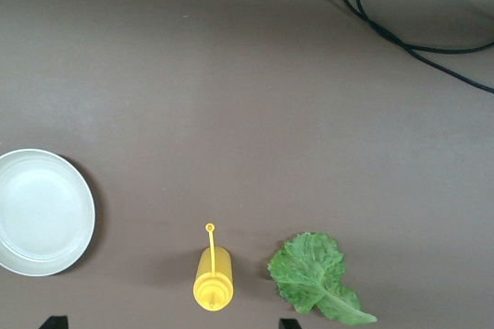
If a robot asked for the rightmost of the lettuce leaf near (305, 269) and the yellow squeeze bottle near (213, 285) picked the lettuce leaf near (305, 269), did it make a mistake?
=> No
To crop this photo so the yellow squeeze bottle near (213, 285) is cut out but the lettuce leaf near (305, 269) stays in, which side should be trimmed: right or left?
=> Left
